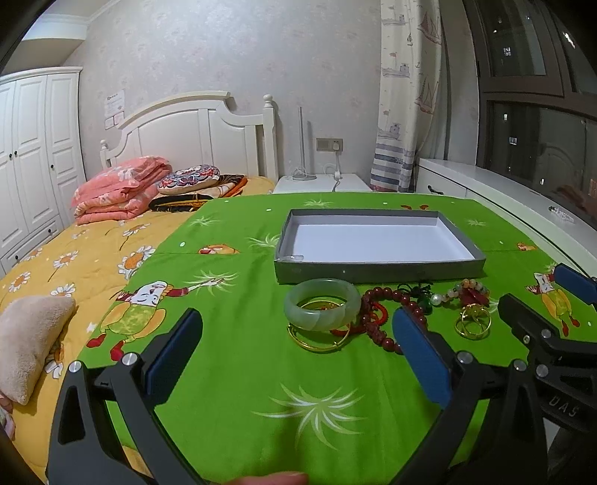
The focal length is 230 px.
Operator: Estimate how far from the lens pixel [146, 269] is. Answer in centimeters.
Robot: 31.7
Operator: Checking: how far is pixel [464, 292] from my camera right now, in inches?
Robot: 8.2
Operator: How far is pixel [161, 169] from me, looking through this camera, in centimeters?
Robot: 133.0
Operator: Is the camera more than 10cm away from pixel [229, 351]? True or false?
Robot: True.
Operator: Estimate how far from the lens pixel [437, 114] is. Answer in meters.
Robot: 0.807
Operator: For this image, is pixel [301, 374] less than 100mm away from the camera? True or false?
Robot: False.
